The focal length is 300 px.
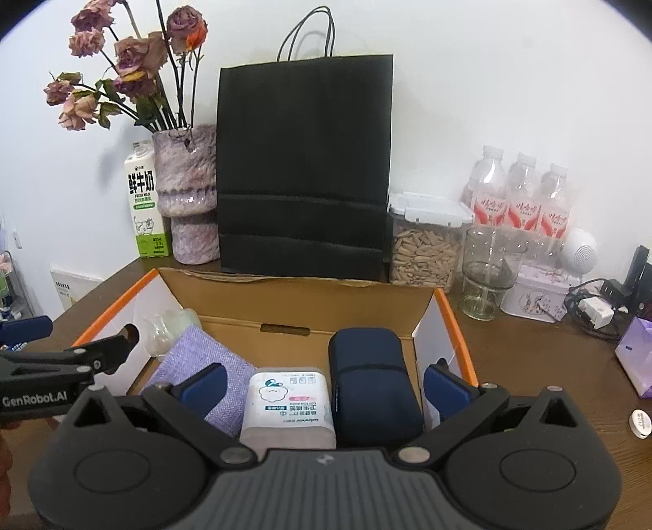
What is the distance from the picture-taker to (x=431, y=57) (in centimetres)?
34.5

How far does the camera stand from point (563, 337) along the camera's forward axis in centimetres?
33.6

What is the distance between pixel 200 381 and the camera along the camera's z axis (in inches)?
4.18

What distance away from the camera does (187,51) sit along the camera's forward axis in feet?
0.748

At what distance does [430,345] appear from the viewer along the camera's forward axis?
0.280 meters

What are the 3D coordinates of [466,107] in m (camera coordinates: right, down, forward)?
(0.219, -0.294, 0.373)

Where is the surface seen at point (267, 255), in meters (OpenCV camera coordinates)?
(-0.091, -0.060, 0.454)

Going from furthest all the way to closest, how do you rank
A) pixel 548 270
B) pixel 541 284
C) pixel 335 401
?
pixel 548 270 > pixel 541 284 > pixel 335 401

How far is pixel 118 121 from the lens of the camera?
1.659 ft

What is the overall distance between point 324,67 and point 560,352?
0.484 metres

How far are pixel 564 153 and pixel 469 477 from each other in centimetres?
56.0

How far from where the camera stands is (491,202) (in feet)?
1.275

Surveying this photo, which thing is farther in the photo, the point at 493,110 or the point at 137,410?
the point at 493,110

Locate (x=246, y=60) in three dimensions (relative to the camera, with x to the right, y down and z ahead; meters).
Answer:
(-0.141, -0.409, 0.401)

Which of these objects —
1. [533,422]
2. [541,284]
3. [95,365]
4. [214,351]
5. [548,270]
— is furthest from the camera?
[548,270]

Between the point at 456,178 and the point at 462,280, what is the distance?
0.573ft

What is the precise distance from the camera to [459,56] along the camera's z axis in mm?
331

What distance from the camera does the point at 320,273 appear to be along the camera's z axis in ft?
1.467

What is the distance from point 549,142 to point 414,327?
39.8cm

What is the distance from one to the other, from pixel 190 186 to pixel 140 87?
0.609ft

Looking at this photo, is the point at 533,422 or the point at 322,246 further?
the point at 322,246

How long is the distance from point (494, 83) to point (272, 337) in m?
0.503

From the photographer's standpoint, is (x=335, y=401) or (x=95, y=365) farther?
(x=335, y=401)
